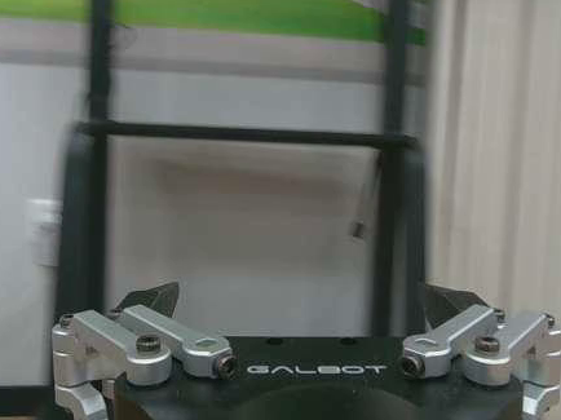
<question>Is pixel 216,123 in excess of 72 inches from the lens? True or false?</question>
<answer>False.</answer>
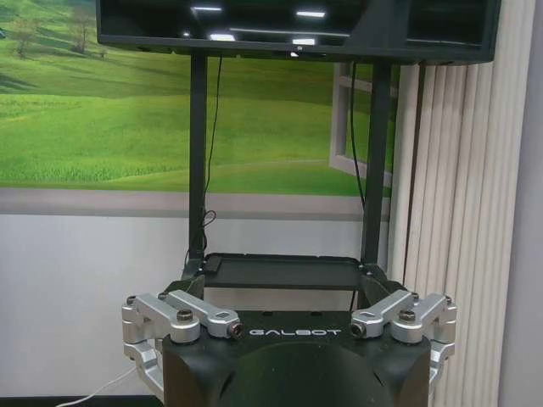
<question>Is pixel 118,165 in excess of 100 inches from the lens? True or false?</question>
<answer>False.</answer>
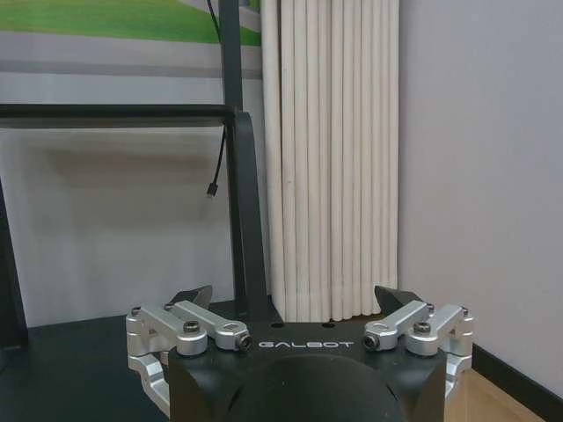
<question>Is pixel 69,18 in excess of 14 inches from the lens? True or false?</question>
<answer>True.</answer>
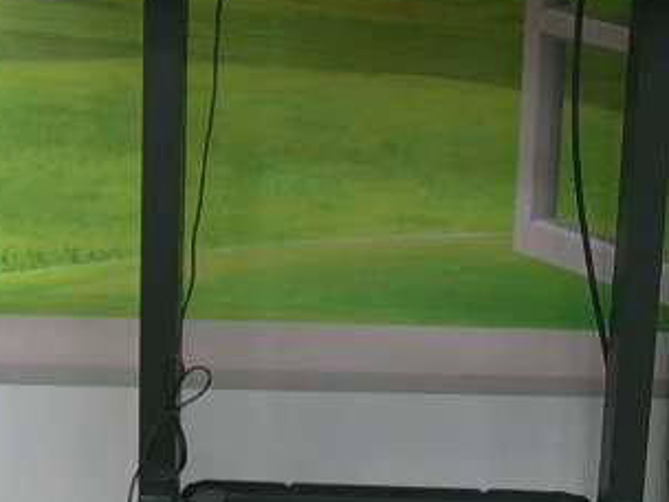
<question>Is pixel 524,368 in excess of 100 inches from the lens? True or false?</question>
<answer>False.</answer>
